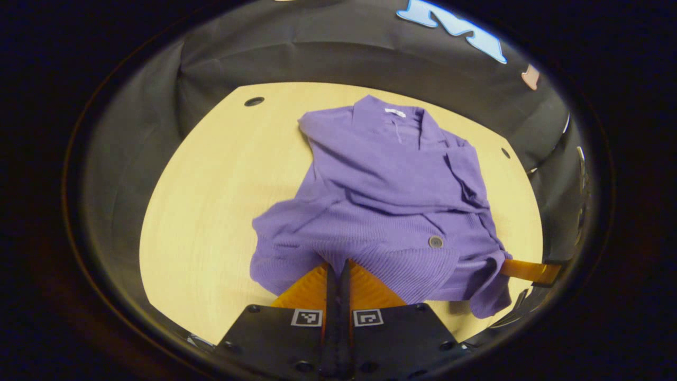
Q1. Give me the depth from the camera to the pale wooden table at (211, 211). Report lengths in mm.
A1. It's about 202 mm away.

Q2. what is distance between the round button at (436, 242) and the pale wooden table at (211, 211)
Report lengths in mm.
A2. Roughly 330 mm in a straight line.

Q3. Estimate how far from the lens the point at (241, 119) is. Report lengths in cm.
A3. Roughly 33.6 cm from the viewpoint.

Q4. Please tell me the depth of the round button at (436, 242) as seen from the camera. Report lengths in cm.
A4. 20.0 cm.

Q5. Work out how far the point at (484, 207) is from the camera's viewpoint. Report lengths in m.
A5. 0.206 m, roughly.

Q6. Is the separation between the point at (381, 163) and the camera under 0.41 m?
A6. yes

